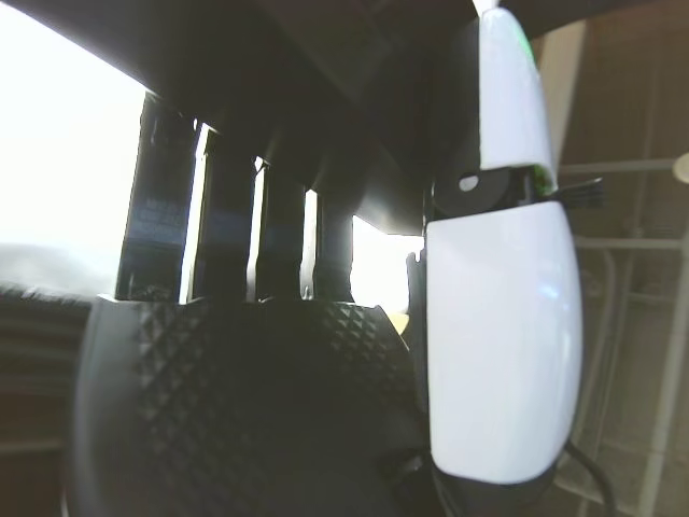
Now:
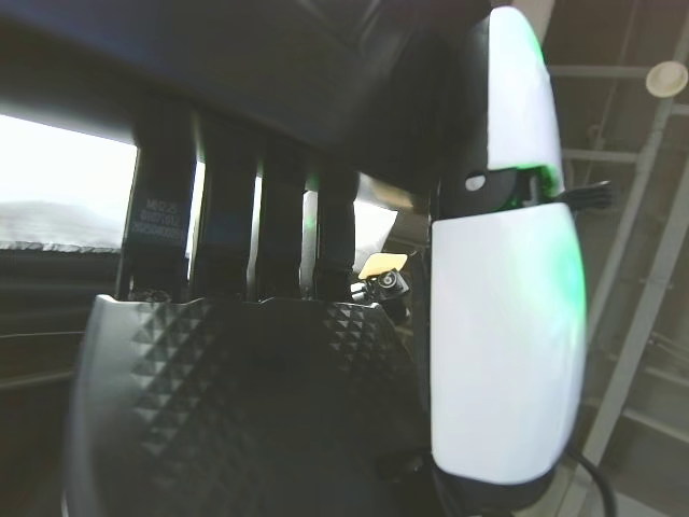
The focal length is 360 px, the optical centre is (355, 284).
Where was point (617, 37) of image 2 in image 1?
[638, 136]
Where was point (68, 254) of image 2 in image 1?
[49, 304]
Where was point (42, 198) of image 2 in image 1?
[29, 238]
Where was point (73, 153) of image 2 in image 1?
[64, 197]
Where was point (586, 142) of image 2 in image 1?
[623, 233]
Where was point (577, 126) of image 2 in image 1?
[611, 218]
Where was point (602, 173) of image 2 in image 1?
[645, 262]
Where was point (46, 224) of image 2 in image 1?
[31, 266]
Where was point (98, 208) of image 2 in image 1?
[86, 255]
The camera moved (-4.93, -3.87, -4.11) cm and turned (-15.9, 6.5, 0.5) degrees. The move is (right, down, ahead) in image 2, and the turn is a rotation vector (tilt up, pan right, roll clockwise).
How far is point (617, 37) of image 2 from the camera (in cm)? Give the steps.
In image 1: (638, 136)
Lens distortion: too large to triangulate
Depth: about 194.4 cm
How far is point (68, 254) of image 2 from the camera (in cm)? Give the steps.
In image 1: (49, 304)
Lens distortion: too large to triangulate
Depth: about 32.4 cm
